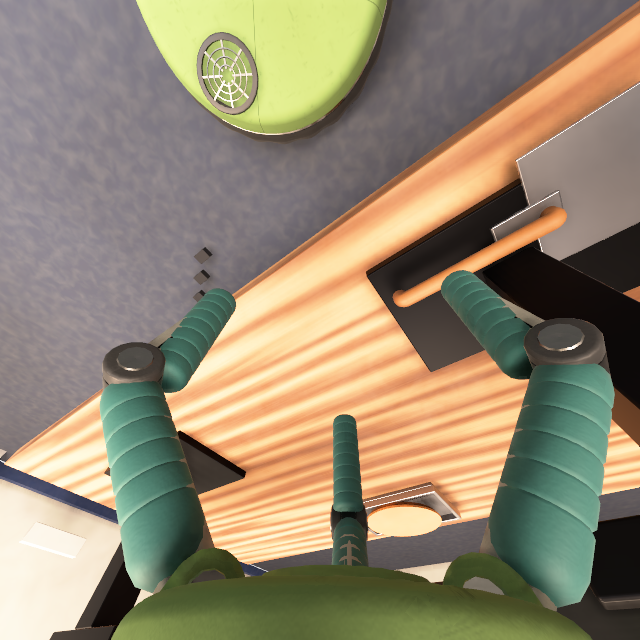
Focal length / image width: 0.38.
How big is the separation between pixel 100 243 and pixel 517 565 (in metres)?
1.43

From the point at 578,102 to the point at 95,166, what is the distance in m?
1.27

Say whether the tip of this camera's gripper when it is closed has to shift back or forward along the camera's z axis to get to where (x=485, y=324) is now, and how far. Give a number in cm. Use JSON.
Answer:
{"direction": "back", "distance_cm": 5.1}

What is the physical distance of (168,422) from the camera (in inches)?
2.54

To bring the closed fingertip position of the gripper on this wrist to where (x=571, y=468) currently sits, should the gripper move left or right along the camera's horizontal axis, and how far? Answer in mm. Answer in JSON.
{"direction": "right", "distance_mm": 35}

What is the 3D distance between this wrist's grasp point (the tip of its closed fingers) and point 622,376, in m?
0.17

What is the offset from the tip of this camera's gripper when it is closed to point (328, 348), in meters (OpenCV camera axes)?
(0.003, 0.028, 0.246)

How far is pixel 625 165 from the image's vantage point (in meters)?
0.23

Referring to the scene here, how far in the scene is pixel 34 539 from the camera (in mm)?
1963

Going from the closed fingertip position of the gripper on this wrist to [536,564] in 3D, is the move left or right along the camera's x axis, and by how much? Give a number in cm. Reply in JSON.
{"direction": "right", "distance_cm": 2.4}

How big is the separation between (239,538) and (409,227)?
0.99m

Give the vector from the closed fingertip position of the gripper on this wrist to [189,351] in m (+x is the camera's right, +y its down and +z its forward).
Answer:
(-0.050, -0.002, -0.047)

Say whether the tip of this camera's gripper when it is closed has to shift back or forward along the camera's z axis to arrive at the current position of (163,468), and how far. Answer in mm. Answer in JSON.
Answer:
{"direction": "back", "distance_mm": 74}

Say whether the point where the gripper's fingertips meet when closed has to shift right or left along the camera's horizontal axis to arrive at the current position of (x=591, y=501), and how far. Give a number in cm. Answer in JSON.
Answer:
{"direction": "right", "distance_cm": 3.6}

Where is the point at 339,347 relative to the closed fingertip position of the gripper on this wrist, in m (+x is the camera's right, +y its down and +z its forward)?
(0.018, 0.027, 0.244)

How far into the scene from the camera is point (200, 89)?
2.011ft

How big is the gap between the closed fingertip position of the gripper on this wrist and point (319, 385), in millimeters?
303

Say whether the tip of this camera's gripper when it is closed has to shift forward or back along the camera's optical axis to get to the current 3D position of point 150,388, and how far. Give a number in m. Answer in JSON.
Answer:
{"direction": "back", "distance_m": 0.061}

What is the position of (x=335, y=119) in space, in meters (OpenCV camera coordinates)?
(0.043, -0.555, 0.730)

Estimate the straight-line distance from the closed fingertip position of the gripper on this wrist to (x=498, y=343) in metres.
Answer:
0.07
